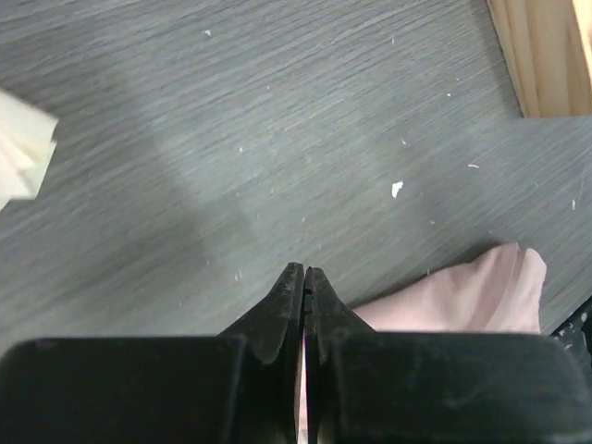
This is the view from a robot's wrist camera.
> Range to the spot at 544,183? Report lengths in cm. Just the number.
29.5
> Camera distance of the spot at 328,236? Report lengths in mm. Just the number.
221
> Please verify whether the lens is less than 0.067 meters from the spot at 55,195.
No
